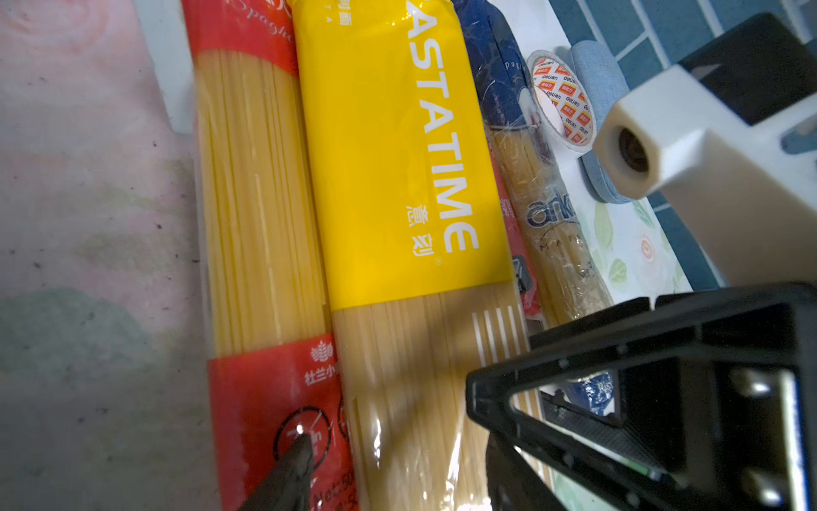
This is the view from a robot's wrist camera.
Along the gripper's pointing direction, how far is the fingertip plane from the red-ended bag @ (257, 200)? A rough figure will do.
Approximately 2 inches
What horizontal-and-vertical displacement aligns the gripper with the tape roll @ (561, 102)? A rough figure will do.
6 inches right, 4 inches up
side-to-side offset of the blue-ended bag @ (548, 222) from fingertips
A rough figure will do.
4 inches right
